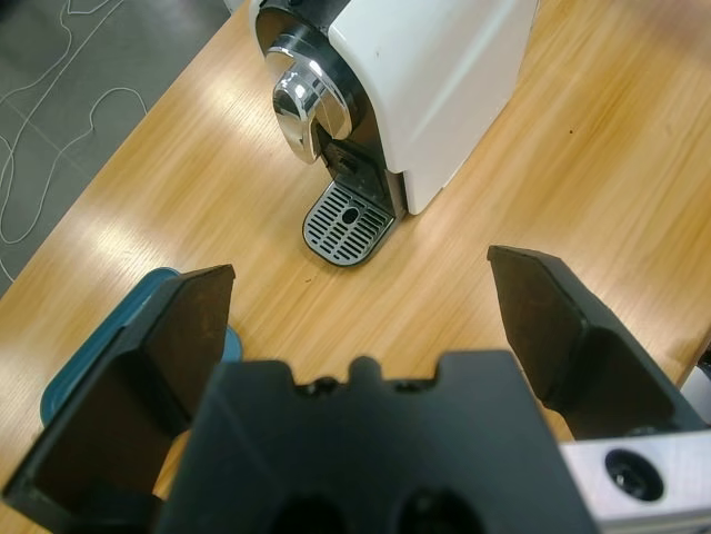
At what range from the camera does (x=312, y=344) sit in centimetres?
34.7

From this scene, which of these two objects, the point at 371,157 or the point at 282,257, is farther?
the point at 282,257

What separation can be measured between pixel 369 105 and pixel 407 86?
0.079ft

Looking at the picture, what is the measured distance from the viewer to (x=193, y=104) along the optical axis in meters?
0.456

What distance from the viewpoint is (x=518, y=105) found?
0.361m

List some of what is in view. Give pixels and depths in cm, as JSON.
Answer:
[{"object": "white coffee machine", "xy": [434, 89], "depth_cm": 21.8}, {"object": "round metal grate", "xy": [348, 225], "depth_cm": 34.1}]

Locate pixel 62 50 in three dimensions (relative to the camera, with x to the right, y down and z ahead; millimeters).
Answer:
(-1725, -1366, 1806)

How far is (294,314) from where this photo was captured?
358 mm

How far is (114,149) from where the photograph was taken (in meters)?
1.523

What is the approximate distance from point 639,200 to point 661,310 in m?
0.107

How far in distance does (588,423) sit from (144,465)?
4.07 inches

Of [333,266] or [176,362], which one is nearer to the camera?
[176,362]

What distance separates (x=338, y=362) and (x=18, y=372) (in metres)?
0.429

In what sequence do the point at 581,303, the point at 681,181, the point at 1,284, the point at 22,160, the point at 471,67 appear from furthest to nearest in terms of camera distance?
the point at 22,160 > the point at 1,284 > the point at 681,181 > the point at 471,67 > the point at 581,303

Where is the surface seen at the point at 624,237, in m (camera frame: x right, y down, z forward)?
(0.247, -0.048, 0.309)

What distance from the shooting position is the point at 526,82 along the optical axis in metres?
0.365

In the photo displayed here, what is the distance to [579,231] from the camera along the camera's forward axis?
0.319 m

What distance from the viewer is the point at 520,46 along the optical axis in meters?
0.285
